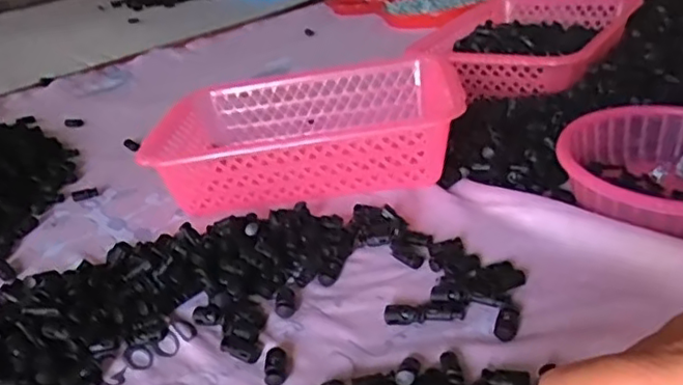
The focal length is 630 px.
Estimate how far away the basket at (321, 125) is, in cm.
66.5
